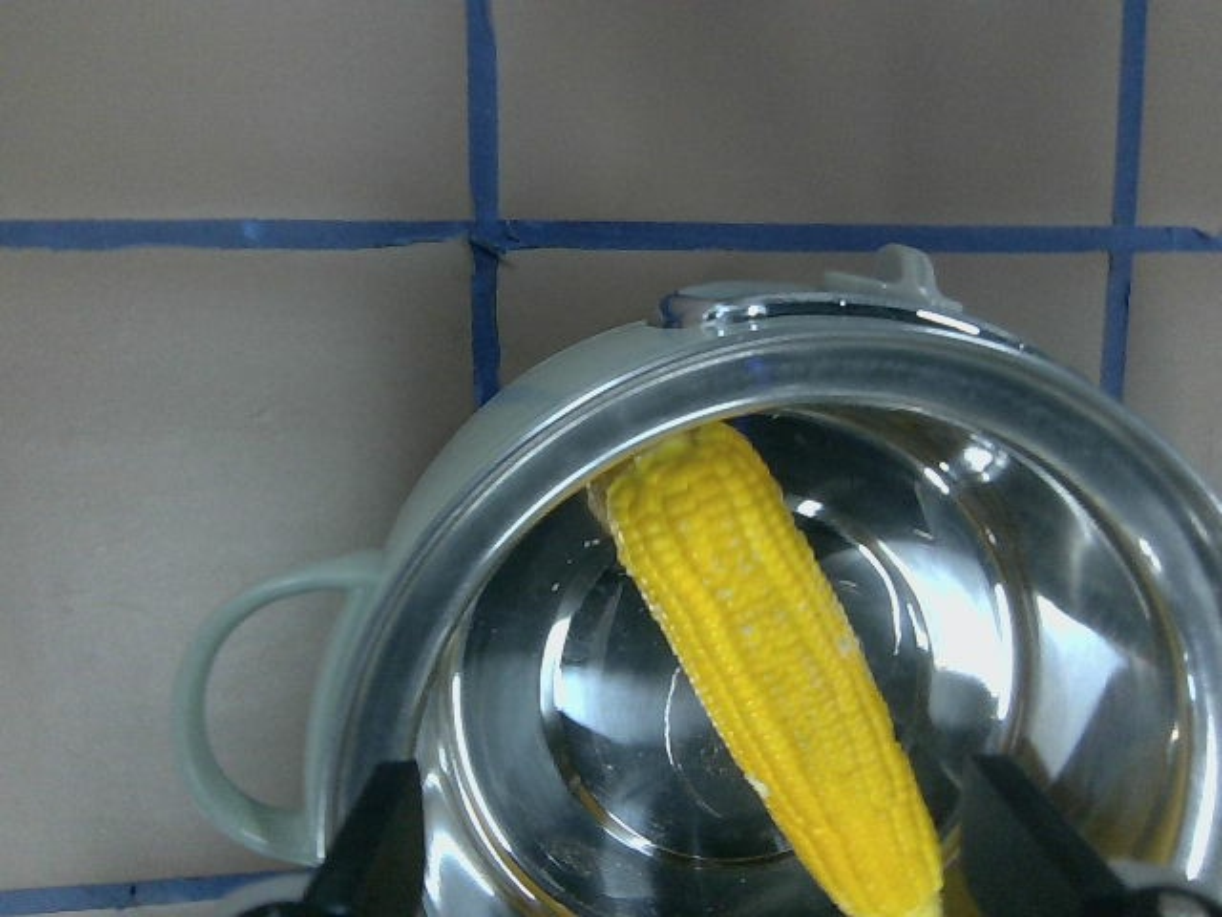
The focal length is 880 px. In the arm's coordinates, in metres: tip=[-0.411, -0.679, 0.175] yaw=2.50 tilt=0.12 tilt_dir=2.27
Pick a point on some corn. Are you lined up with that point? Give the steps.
Corn: pixel (715, 553)
Going straight down, the gripper lands at: (606, 578)
Error right in the image ≈ 0.023 m
Error up in the image ≈ 0.022 m
Image right, in the arm's axes = (cos(yaw), sin(yaw)) = (cos(2.50), sin(2.50)) = (-0.801, 0.598)
Image up, in the arm's axes = (-sin(yaw), cos(yaw)) = (-0.598, -0.801)
Move = error right × image right + error up × image up = 0.023 × (-0.801, 0.598) + 0.022 × (-0.598, -0.801) = (-0.032, -0.004) m
Target = tip + move = (-0.411, -0.679) + (-0.032, -0.004) = (-0.443, -0.683) m
Distance to move = √((-0.032)² + (-0.004)²) = 0.032 m
Lined up (within 0.02 m)? 0.032 ≥ 0.02, so no
